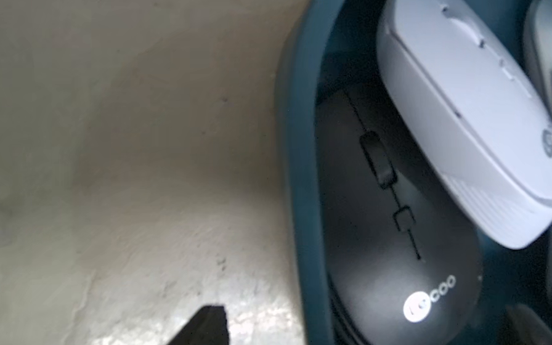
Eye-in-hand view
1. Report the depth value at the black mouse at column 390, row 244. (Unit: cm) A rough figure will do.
That's 12 centimeters.
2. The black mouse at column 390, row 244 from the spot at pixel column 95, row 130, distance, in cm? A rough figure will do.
It's about 9 centimeters.
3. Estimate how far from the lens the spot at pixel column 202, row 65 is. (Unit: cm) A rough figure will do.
That's 14 centimeters.
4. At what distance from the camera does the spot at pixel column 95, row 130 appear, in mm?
The depth is 134 millimeters.
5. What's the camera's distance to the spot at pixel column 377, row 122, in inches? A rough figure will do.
It's 5 inches away.
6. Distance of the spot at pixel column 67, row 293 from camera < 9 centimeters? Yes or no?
no
